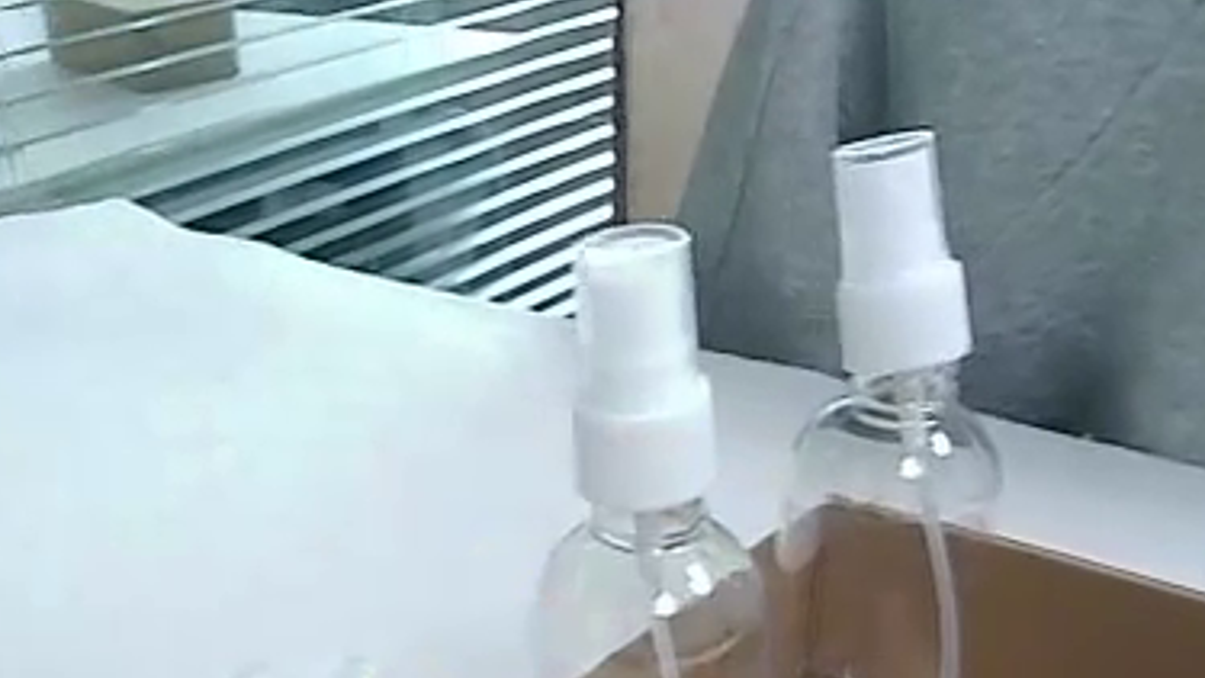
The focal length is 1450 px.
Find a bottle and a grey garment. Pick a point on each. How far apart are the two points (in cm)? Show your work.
Bottle: at (891, 445), depth ≈ 30.6 cm
Grey garment: at (1161, 1), depth ≈ 47.9 cm
Difference across the image ≈ 21.1 cm
Depth difference = 47.9 - 30.6 = 17.3 cm
Total distance = √(difference across the image² + depth difference²) = √(21.1² + 17.3²) = 27.3 cm
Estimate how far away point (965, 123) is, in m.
0.556
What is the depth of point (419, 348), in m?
0.634
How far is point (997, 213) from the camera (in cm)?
56.1
